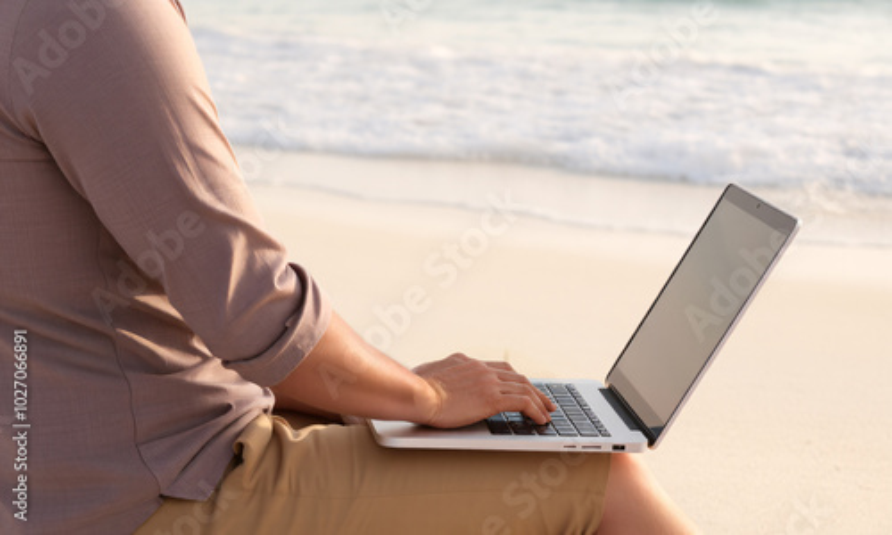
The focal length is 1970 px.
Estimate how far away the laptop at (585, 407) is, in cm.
173.4
